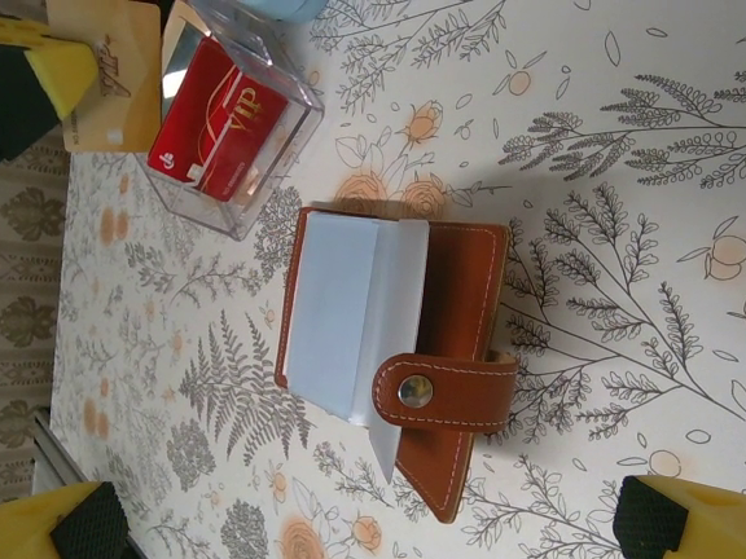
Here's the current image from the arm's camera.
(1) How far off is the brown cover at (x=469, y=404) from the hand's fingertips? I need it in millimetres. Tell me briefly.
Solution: Straight-line range from the fingertips to the brown cover at (x=469, y=404): 61 millimetres.
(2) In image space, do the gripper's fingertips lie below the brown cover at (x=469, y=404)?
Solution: Yes.
